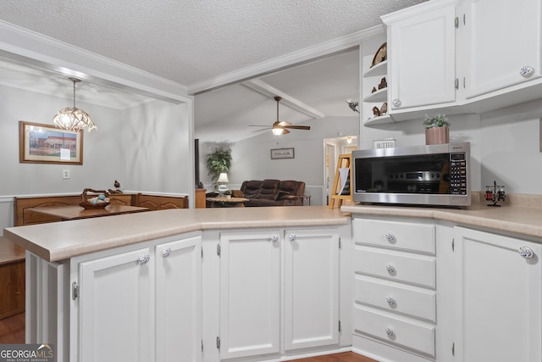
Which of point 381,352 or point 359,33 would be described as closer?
point 381,352

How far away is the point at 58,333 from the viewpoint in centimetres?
104

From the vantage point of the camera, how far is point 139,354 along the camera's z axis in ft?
4.03

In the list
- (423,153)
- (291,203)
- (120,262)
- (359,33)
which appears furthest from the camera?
(291,203)

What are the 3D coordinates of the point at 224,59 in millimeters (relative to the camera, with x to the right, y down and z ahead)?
(-448, -1177, 2697)

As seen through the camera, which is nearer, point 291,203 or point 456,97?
point 456,97

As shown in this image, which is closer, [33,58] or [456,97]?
[456,97]

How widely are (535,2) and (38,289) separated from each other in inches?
94.8

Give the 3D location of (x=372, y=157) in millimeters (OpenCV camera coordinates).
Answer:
(621, -145, 1703)

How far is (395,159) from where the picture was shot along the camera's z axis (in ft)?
5.35

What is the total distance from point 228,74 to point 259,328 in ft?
8.30

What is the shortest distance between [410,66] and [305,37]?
0.95 meters

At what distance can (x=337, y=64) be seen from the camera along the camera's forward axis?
362 cm

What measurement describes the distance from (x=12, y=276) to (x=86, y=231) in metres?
1.65

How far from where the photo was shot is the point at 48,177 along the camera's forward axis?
3.77 meters

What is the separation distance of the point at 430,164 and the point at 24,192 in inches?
177

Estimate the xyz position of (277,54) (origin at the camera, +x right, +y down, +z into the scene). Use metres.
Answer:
(0.06, -1.18, 2.59)

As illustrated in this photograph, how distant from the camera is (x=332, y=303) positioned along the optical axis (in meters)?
1.68

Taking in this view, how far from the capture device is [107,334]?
1.12 m

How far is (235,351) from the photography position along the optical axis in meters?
1.56

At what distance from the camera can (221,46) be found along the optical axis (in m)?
2.41

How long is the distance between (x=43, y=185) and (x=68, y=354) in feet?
11.7

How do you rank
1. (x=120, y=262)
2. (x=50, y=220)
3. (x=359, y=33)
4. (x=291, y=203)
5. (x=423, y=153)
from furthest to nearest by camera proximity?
1. (x=291, y=203)
2. (x=50, y=220)
3. (x=359, y=33)
4. (x=423, y=153)
5. (x=120, y=262)
